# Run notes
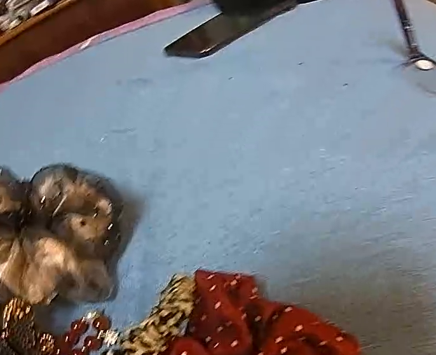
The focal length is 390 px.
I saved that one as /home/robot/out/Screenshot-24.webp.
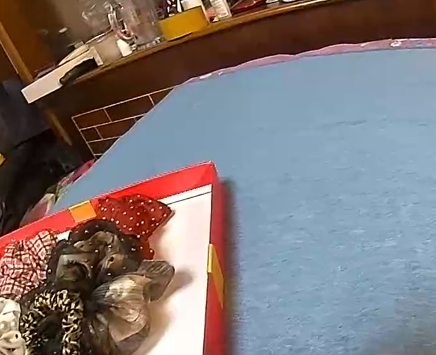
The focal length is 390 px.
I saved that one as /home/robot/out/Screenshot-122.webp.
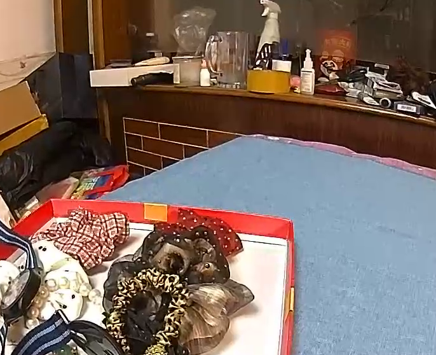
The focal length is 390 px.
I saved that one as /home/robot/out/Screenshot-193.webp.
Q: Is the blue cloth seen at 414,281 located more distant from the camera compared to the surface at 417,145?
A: No
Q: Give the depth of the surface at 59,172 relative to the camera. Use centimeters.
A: 113.1
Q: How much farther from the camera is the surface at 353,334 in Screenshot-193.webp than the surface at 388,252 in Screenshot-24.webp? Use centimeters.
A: 9.4
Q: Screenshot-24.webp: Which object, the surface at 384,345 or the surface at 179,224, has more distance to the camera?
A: surface at 179,224
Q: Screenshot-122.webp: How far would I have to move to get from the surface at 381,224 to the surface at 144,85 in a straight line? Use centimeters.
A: 85.7
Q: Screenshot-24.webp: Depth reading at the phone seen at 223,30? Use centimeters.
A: 43.5
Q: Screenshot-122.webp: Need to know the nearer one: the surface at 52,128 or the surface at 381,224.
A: surface at 381,224
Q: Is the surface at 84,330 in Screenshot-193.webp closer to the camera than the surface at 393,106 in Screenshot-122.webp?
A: Yes
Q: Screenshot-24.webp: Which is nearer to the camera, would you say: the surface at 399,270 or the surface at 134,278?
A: surface at 399,270
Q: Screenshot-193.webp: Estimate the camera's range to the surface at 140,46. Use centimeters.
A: 140.3
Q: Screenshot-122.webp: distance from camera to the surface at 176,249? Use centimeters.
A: 28.6
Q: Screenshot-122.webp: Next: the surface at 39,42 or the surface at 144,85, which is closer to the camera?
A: surface at 144,85
